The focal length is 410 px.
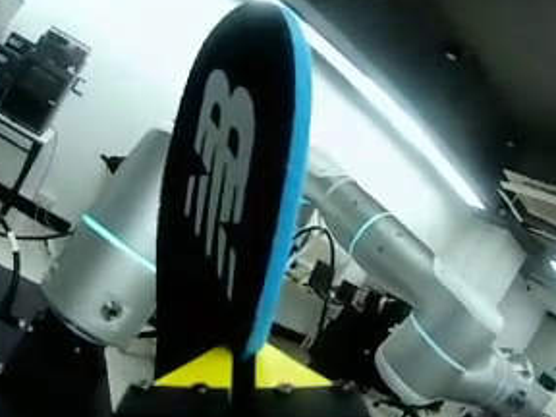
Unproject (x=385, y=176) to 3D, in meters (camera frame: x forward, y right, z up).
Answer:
(4.251, 1.150, 0.336)

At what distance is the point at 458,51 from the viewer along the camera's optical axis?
366.4cm

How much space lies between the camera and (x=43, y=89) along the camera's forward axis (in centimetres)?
239.7

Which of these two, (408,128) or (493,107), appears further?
(493,107)

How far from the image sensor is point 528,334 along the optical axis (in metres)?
5.763

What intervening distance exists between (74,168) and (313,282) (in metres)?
2.288

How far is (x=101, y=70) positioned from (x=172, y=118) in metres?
0.723

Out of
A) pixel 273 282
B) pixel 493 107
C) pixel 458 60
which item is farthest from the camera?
pixel 493 107

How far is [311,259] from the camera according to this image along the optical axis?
3883 millimetres

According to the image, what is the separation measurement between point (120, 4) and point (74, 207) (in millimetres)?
1746

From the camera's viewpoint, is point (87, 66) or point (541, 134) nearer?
point (87, 66)

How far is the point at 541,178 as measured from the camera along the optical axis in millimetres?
3953

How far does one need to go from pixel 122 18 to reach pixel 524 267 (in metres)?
6.138

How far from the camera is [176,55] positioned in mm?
3102

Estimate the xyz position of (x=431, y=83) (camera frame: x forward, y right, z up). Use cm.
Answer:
(382.1, 158.7, 125.2)

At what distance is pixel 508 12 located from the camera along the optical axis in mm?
2686

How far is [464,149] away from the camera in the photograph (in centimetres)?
422.0

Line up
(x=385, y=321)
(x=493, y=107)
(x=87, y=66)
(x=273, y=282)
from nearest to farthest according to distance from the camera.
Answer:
1. (x=273, y=282)
2. (x=385, y=321)
3. (x=87, y=66)
4. (x=493, y=107)

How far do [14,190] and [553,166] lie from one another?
5403mm

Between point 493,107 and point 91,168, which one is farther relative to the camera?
point 493,107

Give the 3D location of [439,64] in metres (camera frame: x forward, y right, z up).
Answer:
(3.784, 1.686, 1.458)

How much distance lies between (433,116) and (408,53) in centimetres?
72.3

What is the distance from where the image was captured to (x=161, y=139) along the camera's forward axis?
31.8 cm
